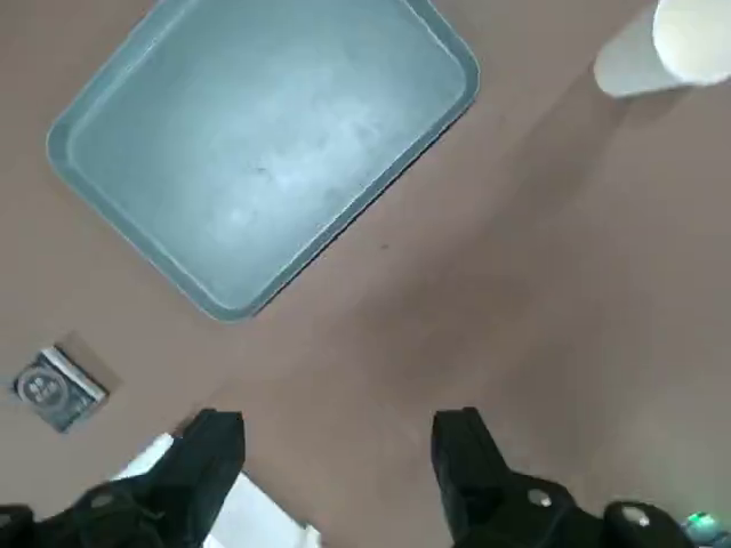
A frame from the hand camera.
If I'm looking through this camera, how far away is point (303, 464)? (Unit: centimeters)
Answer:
48.1 cm or so.
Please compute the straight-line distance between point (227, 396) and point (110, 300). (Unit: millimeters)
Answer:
Straight line: 154 mm.
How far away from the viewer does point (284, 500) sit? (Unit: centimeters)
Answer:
I'd estimate 49.0 cm.
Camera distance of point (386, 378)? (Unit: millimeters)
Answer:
The depth is 463 mm.
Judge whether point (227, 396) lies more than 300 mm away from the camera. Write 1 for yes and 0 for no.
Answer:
1
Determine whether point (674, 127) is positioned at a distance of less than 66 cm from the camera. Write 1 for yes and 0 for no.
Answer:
1
